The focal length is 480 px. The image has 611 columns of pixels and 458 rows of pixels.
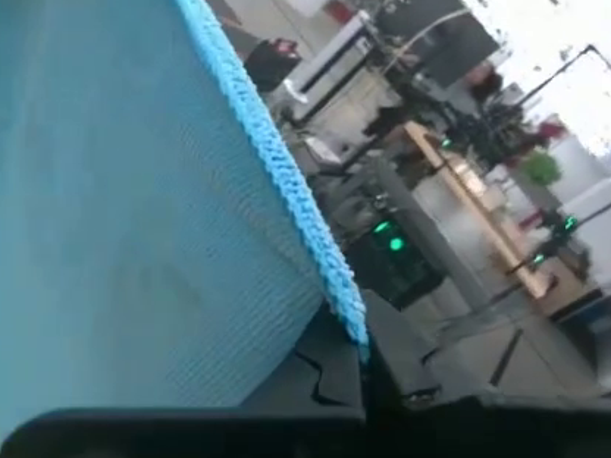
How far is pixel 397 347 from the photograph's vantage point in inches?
3.01

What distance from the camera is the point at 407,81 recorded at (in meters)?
3.145

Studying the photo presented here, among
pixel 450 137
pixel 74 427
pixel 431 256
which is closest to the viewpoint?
pixel 74 427

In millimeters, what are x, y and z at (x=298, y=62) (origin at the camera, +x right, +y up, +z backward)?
(-54, 1333, -3818)

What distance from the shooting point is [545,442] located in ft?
0.118

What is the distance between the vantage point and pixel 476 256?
2856mm

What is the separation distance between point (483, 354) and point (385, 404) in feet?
12.403

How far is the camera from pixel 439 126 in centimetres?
317.0

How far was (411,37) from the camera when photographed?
3.148 metres

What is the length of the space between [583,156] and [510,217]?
42.72 inches

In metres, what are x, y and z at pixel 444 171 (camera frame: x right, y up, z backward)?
(0.794, 0.332, -2.752)

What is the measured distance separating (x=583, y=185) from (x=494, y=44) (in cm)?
131.9

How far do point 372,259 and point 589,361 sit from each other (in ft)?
8.549

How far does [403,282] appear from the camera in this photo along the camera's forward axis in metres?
2.782

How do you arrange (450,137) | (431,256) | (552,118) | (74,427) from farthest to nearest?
1. (552,118)
2. (450,137)
3. (431,256)
4. (74,427)

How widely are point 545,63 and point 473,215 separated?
71.33 inches

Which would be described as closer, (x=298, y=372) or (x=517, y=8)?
(x=298, y=372)

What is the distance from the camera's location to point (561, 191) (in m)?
3.582

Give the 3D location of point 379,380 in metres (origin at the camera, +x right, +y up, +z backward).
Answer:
(0.011, -0.024, -0.074)

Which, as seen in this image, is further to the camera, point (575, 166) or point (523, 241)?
point (575, 166)

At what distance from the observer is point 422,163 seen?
3037 mm

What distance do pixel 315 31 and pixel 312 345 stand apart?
4645 mm

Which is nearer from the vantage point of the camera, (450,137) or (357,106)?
(450,137)
